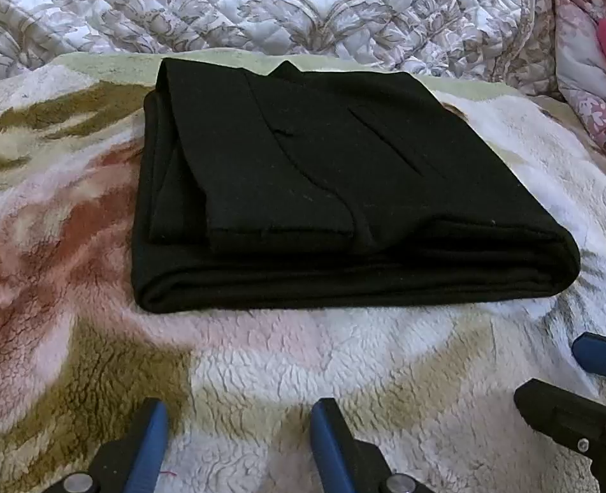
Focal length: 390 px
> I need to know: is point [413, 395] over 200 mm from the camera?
No
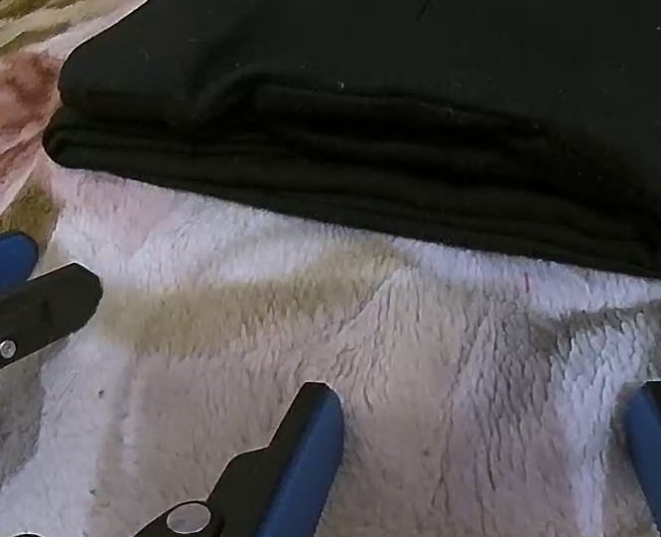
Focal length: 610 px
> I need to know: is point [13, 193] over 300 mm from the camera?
No
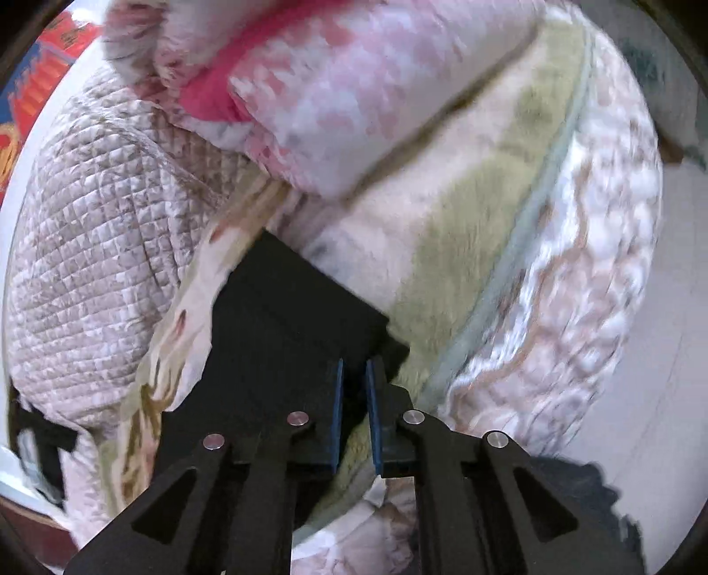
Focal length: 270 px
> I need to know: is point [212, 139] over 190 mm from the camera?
Yes
